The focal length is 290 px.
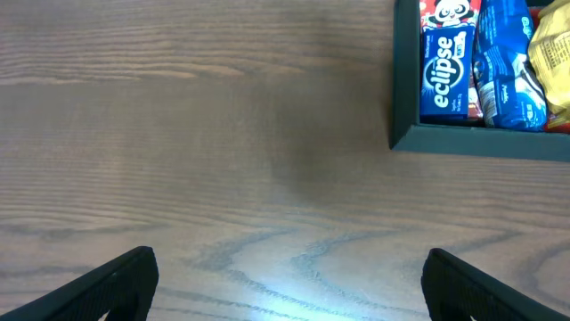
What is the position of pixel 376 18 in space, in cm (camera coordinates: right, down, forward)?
(10.7, -17.2, 34.6)

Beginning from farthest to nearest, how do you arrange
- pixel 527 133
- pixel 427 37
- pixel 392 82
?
1. pixel 392 82
2. pixel 427 37
3. pixel 527 133

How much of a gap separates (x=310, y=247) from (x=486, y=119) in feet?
0.66

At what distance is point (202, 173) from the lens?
0.33 m

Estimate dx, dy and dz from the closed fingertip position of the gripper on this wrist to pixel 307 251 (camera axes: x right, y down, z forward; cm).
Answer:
(2.2, 6.0, 20.2)

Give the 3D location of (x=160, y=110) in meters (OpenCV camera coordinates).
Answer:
(-0.156, -0.063, 0.355)

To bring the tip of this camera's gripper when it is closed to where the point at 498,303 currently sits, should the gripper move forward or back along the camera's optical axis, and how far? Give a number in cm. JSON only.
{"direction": "back", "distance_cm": 3.4}

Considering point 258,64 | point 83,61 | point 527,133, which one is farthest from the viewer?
point 83,61

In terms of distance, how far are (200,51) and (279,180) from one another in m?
0.20

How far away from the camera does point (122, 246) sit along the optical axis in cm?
32.3

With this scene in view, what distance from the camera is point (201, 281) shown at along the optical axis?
304 millimetres

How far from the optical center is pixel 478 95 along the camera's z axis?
10.56 inches

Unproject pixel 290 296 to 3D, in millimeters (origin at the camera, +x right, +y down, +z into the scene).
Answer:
(4, 136, 290)

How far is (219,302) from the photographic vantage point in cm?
29.7

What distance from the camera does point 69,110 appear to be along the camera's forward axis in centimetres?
37.1

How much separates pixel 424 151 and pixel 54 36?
1.661 feet

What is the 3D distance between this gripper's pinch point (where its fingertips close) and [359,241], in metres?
0.22

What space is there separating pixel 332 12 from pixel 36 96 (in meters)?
0.40

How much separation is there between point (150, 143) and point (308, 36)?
0.23 m

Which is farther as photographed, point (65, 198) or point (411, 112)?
point (65, 198)

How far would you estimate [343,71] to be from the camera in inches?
13.23

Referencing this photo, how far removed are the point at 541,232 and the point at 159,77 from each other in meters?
0.45

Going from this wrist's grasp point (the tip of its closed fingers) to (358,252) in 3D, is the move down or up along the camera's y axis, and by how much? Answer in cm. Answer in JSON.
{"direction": "down", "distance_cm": 5.9}

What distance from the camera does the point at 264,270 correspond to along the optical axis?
0.980ft

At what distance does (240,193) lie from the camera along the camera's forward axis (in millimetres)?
319

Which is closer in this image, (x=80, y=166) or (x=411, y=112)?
(x=411, y=112)
